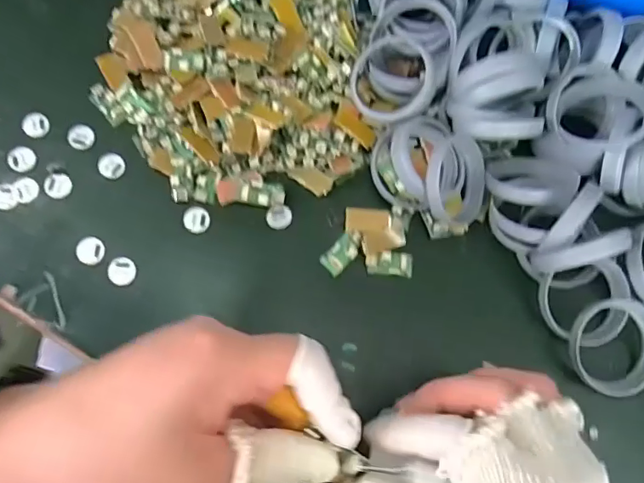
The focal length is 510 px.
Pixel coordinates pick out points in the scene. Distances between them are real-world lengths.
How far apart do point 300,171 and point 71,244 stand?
160 millimetres

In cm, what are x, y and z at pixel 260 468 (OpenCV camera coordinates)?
(-2.4, 8.9, 19.9)

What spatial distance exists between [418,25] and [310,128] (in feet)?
0.37

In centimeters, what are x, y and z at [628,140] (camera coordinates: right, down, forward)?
(20.0, -6.6, 33.6)

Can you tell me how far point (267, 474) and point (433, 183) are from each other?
198 millimetres

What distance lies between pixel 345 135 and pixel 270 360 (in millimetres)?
205

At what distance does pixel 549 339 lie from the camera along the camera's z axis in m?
0.35

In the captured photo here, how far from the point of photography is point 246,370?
19.2cm

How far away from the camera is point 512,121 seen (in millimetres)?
342

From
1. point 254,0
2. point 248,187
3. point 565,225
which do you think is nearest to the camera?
point 565,225

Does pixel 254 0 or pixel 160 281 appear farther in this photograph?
pixel 254 0

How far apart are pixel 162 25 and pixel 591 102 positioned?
12.70 inches

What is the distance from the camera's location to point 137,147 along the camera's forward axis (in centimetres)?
35.2

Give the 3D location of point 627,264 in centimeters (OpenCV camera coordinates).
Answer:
(19.9, 1.5, 33.7)

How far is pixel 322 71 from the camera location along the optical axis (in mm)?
380

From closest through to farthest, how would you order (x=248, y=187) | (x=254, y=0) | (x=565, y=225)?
(x=565, y=225) < (x=248, y=187) < (x=254, y=0)

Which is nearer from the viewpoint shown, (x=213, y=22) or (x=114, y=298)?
(x=114, y=298)

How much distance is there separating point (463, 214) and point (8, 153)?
317mm

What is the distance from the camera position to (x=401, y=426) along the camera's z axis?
229mm

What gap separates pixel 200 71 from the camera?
14.45 inches

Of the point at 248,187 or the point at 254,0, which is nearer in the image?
the point at 248,187

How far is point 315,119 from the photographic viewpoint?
351 millimetres

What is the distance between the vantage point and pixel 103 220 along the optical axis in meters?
0.34
